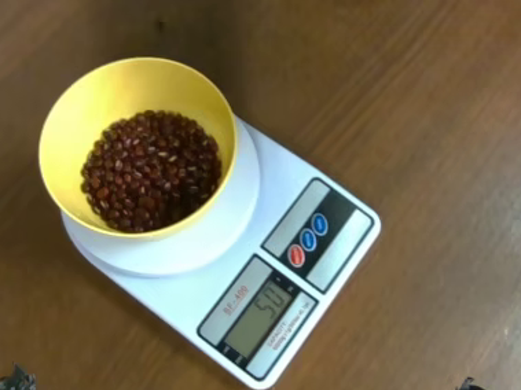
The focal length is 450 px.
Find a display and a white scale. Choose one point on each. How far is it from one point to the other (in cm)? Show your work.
Display: at (272, 300), depth ≈ 30.7 cm
White scale: at (239, 280), depth ≈ 30.8 cm
Difference across the image ≈ 2.6 cm
Depth difference = 30.8 - 30.7 = 0.1 cm
Straight-line distance = sqrt(difference across the image^2 + depth difference^2) = sqrt(2.6^2 + 0.1^2) = 2.6 cm
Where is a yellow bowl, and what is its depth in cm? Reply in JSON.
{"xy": [139, 84], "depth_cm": 29.8}
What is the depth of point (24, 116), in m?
0.37
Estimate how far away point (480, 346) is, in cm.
31.4
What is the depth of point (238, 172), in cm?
31.3
